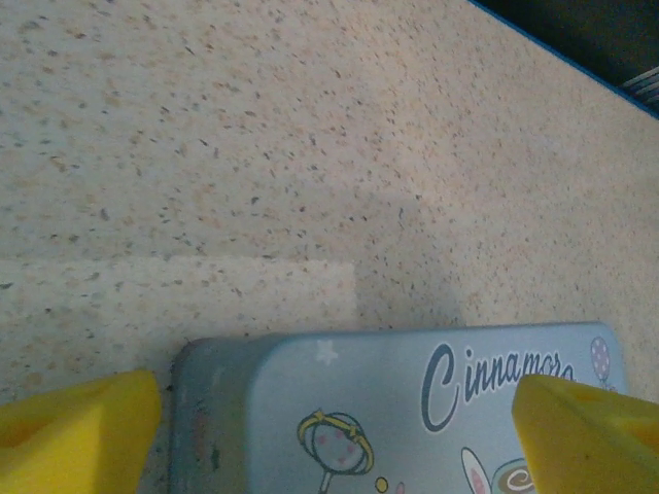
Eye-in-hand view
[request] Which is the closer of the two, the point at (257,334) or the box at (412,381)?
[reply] the box at (412,381)
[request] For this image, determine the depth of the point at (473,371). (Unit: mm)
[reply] about 119 mm
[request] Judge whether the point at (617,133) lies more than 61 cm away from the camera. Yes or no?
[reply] no
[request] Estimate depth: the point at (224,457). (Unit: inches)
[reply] about 3.5 in
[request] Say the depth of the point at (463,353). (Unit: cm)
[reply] about 11.8 cm
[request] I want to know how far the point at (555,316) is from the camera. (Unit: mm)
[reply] about 290 mm
